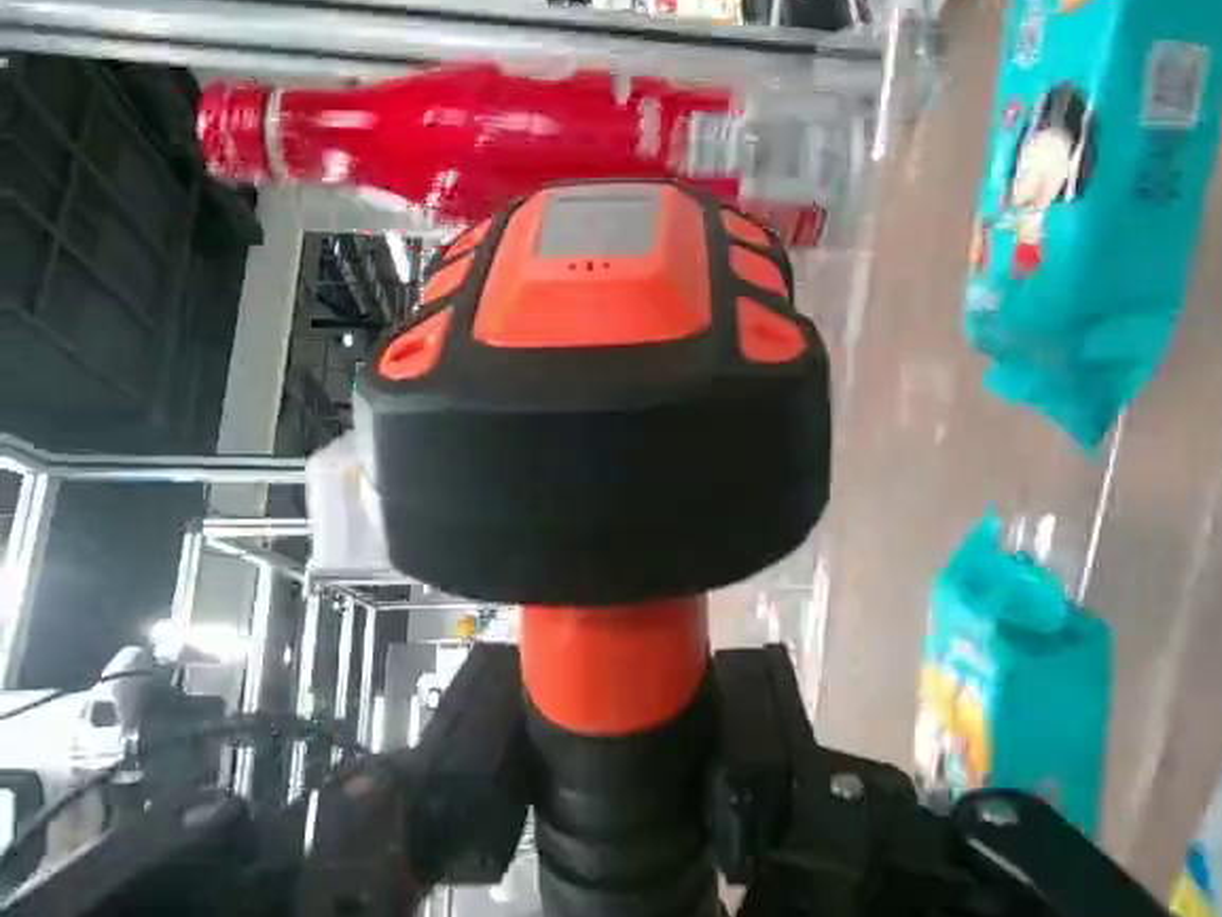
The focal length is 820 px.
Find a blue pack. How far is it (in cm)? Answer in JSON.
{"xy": [1127, 24], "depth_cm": 16.5}
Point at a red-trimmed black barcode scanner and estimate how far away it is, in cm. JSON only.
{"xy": [589, 420], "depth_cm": 8.1}
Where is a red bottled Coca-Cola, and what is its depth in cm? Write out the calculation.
Location: (458, 140)
Edge pixels: (197, 125), (747, 159)
Size in pixels = sqrt((747 - 197)^2 + (159 - 125)^2) = 551 px
True size: about 15.3 cm
Distance from the camera = focal length * true size / size in pixels = 820 * 15.3 / 551 = 22.8 cm
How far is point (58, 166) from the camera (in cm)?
395.1
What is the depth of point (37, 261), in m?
3.745
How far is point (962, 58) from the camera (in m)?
0.492
